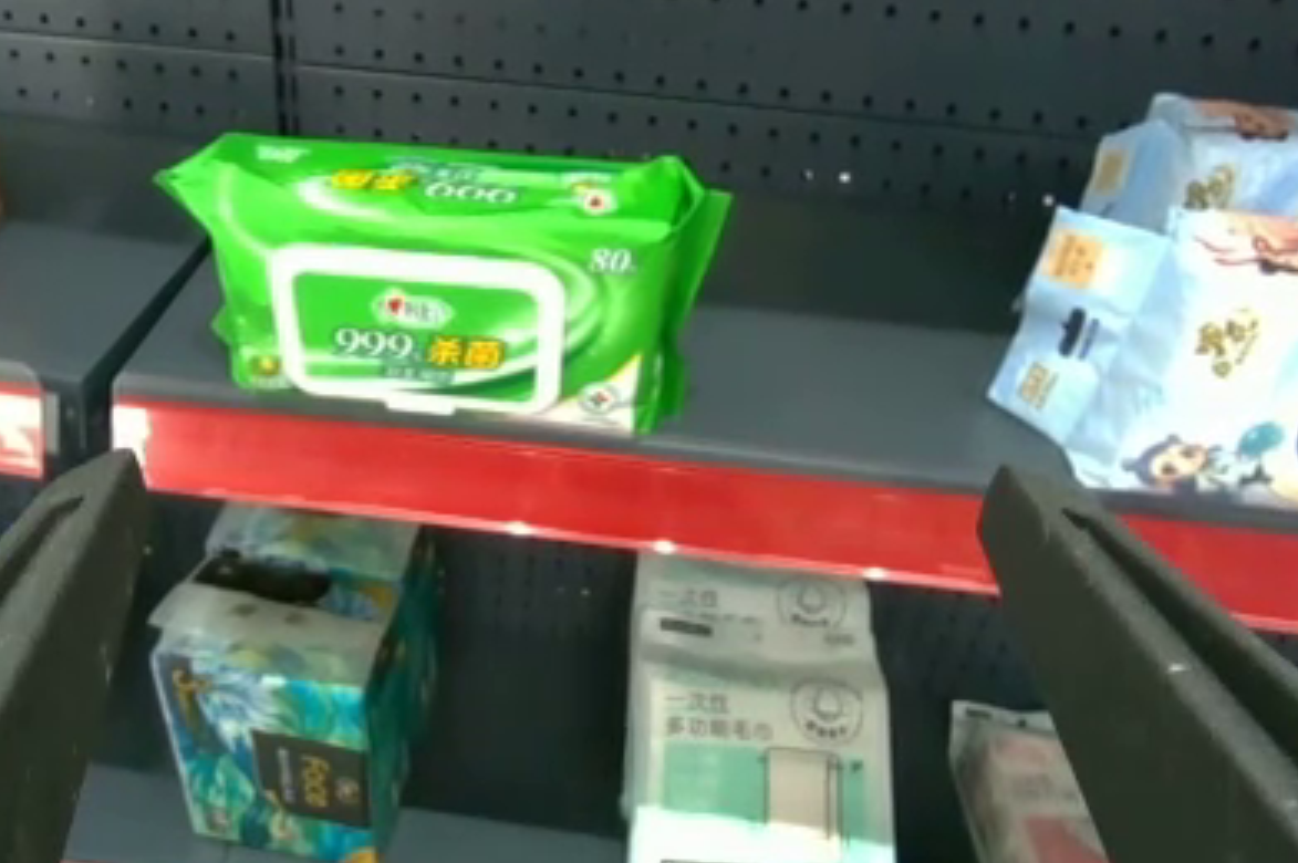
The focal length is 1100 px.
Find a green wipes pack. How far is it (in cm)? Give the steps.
Position in the image: (459, 280)
Endpoints: (222, 270), (693, 296)
Span in the image = √((693 - 222)² + (296 - 270)²) = 472 px
Physical span ≈ 18.6 cm
Distance from the camera = focal length · physical span / span in the image = 1100 · 18.6 / 472 = 43.3 cm
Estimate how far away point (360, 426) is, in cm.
46.0
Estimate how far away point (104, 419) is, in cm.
48.3
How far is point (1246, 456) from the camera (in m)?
0.430
